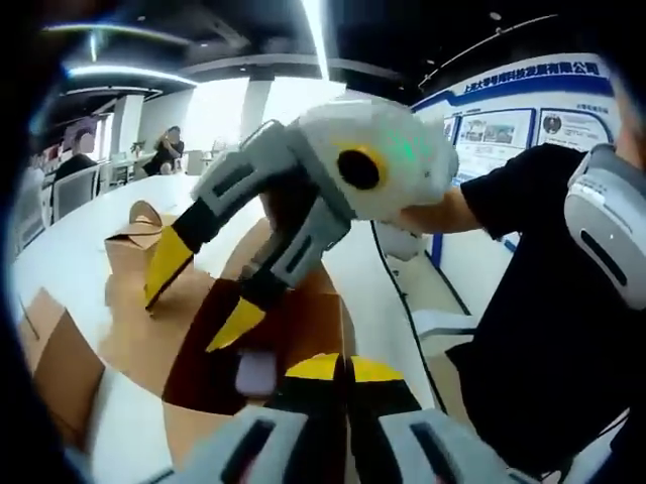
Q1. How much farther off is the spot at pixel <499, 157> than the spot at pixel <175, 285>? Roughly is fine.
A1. Roughly 1084 millimetres.

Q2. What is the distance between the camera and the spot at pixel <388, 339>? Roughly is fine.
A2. Roughly 242 millimetres.

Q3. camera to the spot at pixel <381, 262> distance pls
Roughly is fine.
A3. Roughly 416 millimetres.

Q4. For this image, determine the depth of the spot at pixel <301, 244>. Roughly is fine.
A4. Roughly 132 millimetres.

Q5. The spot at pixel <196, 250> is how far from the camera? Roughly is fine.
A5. Roughly 98 millimetres.

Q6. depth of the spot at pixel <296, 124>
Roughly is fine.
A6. Roughly 90 millimetres.

